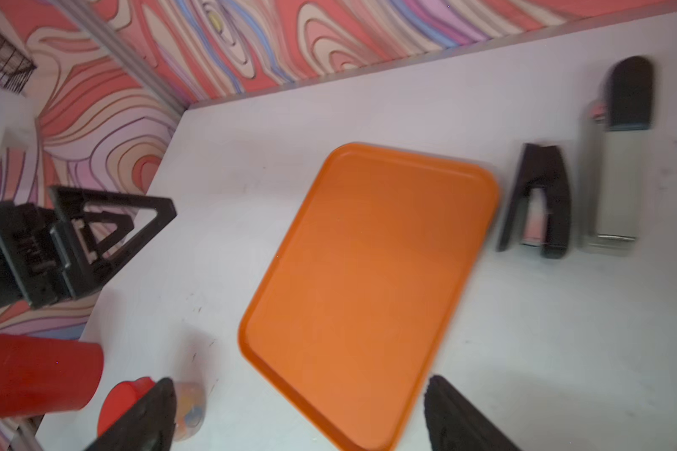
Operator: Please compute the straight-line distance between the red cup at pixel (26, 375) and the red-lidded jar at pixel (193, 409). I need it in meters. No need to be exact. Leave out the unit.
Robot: 0.28
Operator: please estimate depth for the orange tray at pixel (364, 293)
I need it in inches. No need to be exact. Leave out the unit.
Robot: 13
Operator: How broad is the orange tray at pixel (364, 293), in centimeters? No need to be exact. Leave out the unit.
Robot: 23
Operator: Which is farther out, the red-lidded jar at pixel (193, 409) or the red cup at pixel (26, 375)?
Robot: red cup
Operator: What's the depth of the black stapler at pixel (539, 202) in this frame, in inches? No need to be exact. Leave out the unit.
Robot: 10
